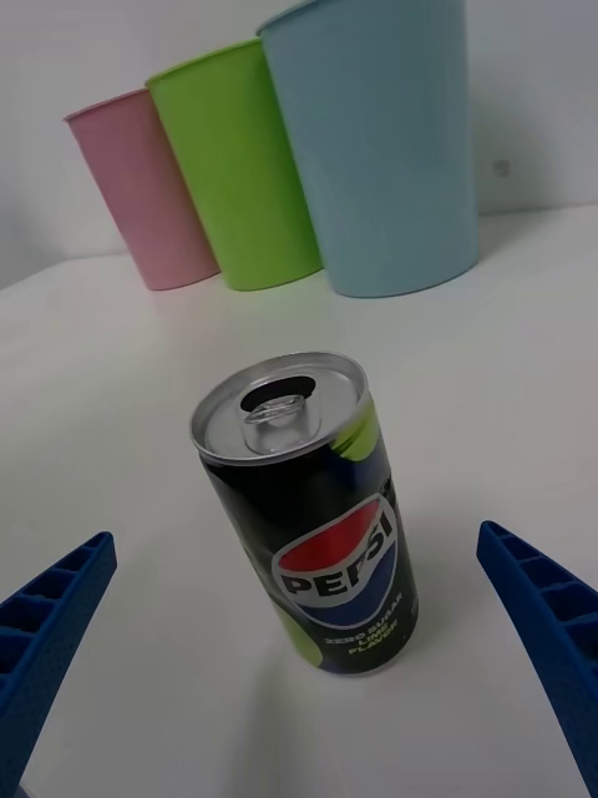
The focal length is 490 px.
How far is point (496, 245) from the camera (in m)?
0.467
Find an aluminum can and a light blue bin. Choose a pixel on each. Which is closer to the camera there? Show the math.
Aluminum can: pixel (308, 504), depth ≈ 12.5 cm
Light blue bin: pixel (373, 145), depth ≈ 36.7 cm
Compare the depths: 12.5 < 36.7
Closer to the camera: aluminum can
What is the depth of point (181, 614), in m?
0.212
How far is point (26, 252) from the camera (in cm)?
114.7
